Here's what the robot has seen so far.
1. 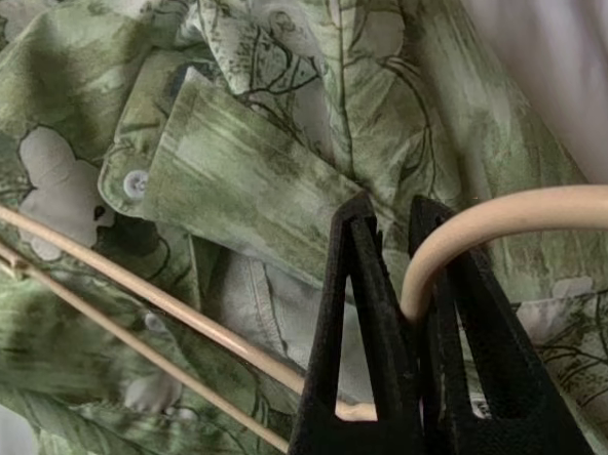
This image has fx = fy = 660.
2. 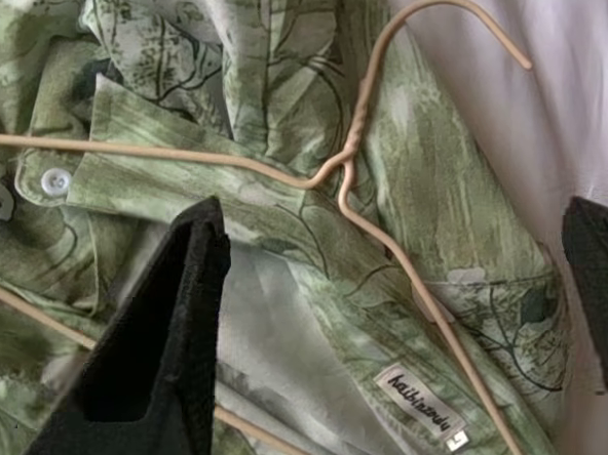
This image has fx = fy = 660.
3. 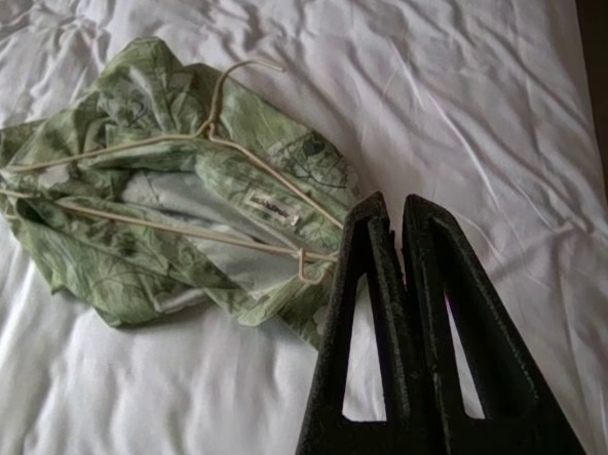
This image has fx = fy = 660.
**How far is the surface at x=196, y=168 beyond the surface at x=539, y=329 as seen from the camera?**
Roughly 8.6 cm

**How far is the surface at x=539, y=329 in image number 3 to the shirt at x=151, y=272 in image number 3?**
Roughly 34.5 cm

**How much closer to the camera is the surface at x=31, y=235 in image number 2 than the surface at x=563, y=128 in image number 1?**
7.5 cm

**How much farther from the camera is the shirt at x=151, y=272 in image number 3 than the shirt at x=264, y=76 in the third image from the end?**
32.0 cm

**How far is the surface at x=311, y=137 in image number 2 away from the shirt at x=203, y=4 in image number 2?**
Roughly 6.8 cm

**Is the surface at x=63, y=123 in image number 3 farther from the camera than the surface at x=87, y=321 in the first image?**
Yes

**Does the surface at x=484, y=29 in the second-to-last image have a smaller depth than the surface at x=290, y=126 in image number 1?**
No

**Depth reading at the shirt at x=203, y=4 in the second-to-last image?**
Roughly 25.9 cm

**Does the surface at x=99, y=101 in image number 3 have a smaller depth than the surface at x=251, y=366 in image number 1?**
No

